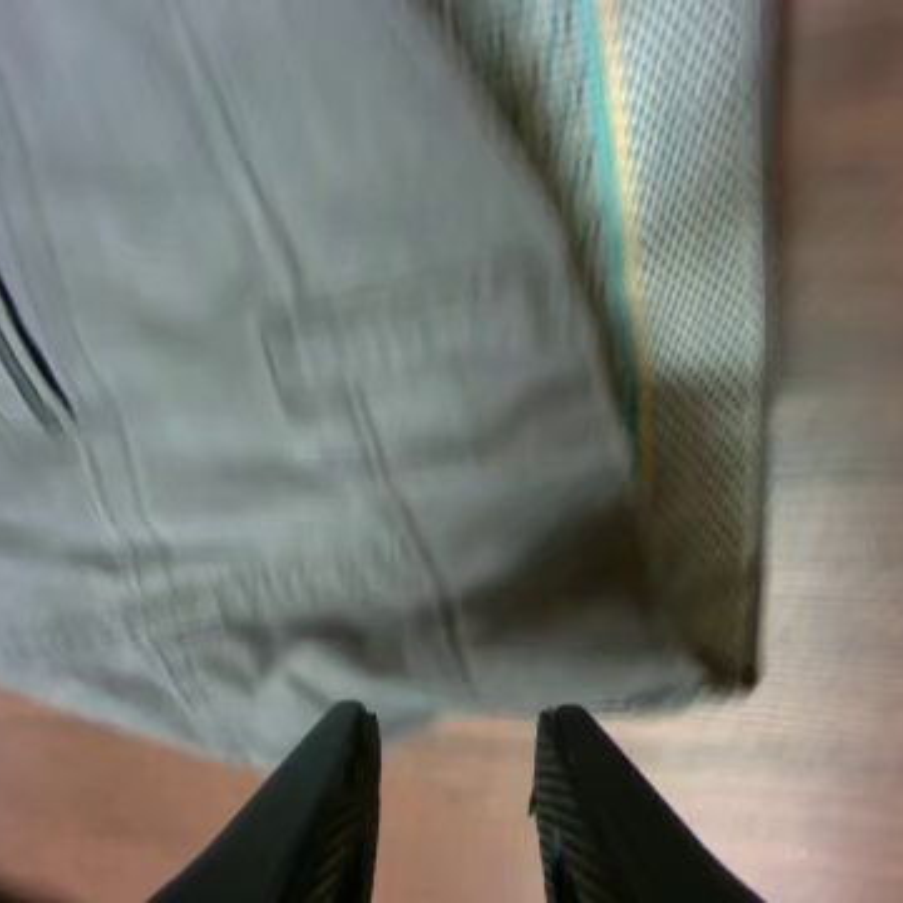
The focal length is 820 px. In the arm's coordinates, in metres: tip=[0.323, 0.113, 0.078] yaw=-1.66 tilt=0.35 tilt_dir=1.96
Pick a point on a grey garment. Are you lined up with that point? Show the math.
Grey garment: at (119, 297)
Spot straight below the gripper: (586, 400)
Offset right in the picture ≈ -0.111 m
Offset up in the picture ≈ 0.006 m
Picture right, in the arm's axes = (cos(yaw), sin(yaw)) = (cos(-1.66), sin(-1.66)) = (-0.089, -0.996)
Picture up, in the arm's axes = (-sin(yaw), cos(yaw)) = (0.996, -0.089)
Move = offset right · picture right + offset up · picture up = -0.111 · (-0.089, -0.996) + 0.006 · (0.996, -0.089) = (0.016, 0.110) m
Goal = tip + move = (0.323, 0.113) + (0.016, 0.110) = (0.339, 0.223) m
Length of the move = √(0.016² + 0.110²) = 0.111 m
Lined up (within 0.02 m)? 0.111 ≥ 0.02, so no
